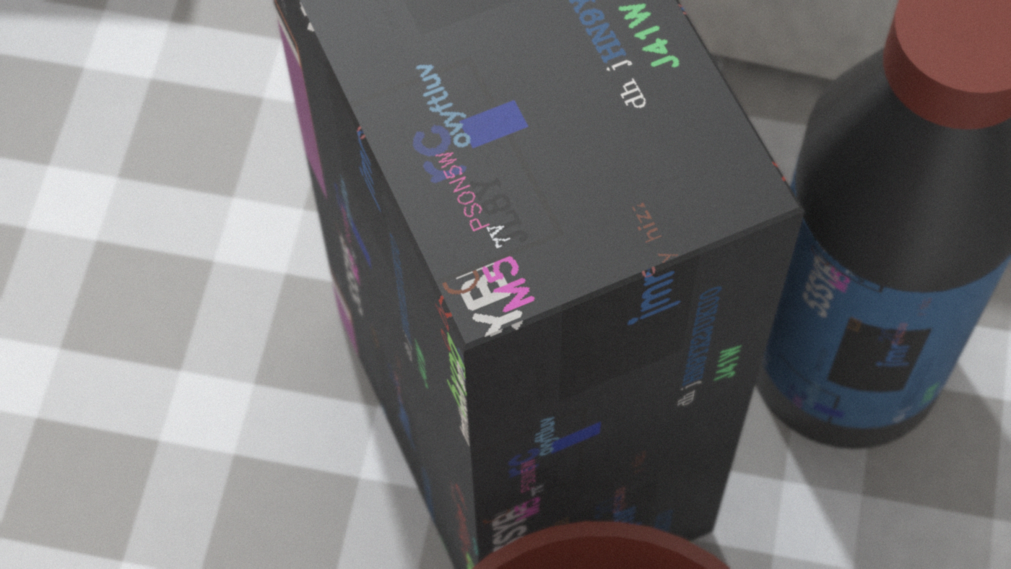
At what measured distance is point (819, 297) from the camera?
413mm

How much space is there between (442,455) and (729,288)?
0.089m

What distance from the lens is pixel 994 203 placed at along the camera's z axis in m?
0.371

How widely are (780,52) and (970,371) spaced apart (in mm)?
103

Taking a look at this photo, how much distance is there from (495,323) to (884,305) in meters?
0.128

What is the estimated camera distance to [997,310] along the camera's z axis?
49.2cm

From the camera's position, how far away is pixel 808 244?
1.320ft

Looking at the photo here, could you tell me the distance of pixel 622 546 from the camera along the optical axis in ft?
1.167

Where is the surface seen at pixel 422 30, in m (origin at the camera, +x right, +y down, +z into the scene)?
(-0.015, -0.046, 0.329)

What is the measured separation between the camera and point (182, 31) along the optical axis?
0.534m

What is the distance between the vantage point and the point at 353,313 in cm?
45.3

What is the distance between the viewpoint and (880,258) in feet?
1.258

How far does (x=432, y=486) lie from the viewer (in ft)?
1.417

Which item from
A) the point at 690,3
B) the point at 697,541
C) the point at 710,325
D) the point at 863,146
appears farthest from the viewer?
the point at 690,3

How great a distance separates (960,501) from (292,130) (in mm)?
209

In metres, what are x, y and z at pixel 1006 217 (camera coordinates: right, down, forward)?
(0.103, -0.014, 0.376)

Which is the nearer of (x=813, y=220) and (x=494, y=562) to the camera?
(x=494, y=562)

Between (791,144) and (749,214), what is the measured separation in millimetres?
209

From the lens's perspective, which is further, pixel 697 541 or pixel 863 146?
pixel 697 541

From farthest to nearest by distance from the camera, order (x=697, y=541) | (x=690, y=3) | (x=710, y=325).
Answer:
(x=690, y=3), (x=697, y=541), (x=710, y=325)

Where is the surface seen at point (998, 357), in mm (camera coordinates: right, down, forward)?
(131, 19, 485)
